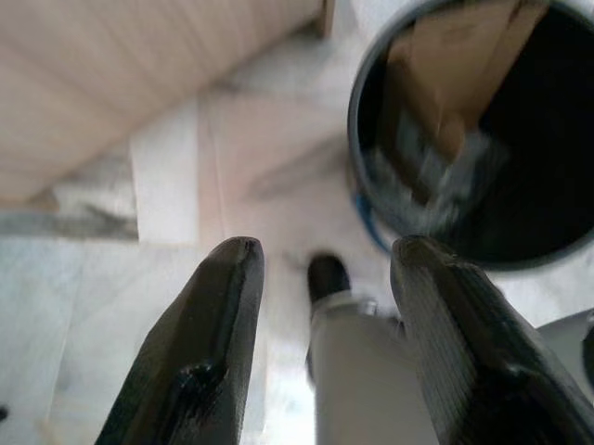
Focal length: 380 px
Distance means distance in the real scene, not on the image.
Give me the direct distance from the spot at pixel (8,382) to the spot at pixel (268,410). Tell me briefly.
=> Straight line: 0.442 m.
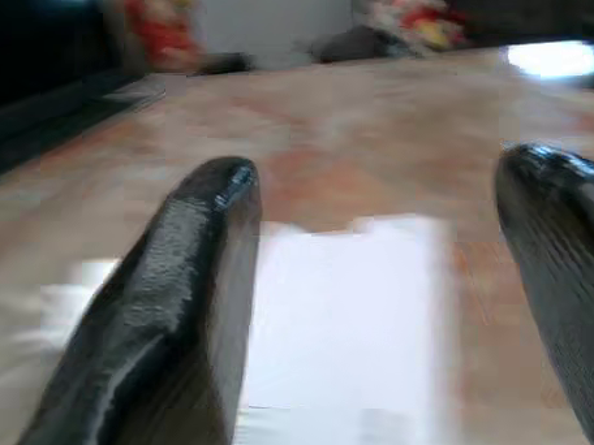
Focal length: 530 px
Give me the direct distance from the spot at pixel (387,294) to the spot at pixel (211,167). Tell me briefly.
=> Straight line: 0.181 m.
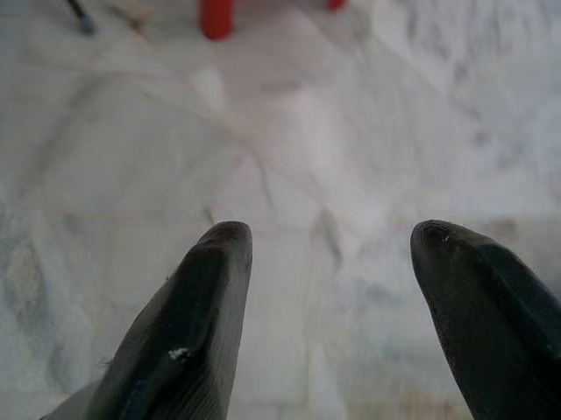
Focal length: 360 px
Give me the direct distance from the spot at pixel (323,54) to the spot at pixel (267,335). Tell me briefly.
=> Straight line: 0.637 m.
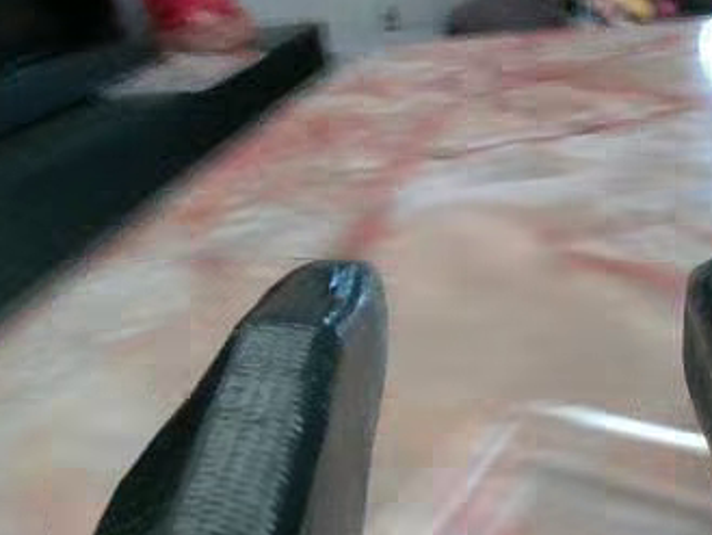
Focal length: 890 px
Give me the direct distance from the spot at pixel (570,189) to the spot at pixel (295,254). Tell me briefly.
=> Straight line: 0.145 m.
